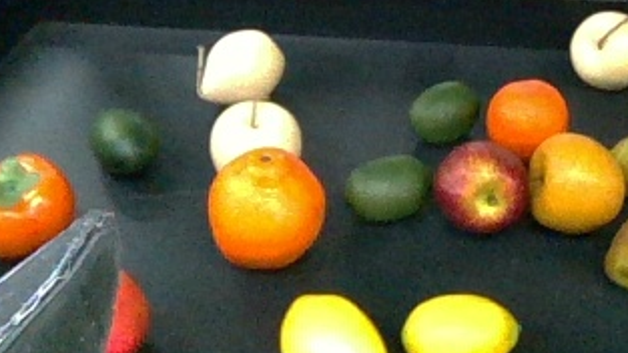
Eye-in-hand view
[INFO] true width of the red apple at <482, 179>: 7.8 centimetres
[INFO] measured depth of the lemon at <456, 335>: 55.8 centimetres
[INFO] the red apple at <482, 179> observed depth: 67.1 centimetres
